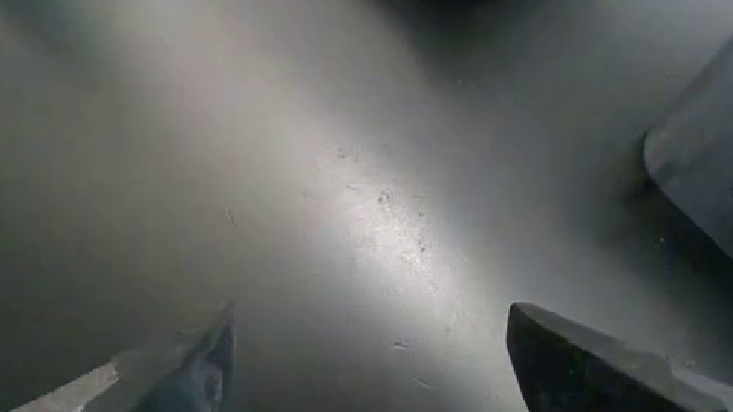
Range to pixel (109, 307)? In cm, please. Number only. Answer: 21.2
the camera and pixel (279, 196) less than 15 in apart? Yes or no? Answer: Yes
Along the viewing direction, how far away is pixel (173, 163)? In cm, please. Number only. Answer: 23.5
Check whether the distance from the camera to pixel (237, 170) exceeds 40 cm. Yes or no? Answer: No
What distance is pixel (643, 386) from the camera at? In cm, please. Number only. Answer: 6.9
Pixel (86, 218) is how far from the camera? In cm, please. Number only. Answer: 22.6
